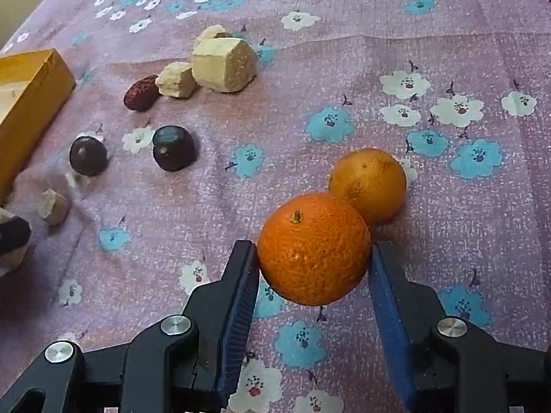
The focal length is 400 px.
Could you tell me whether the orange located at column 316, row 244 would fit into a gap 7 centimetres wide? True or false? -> True.
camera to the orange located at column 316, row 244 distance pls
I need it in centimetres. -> 10.8
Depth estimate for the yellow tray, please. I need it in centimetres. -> 28.2
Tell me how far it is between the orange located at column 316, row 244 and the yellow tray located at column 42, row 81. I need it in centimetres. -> 30.3
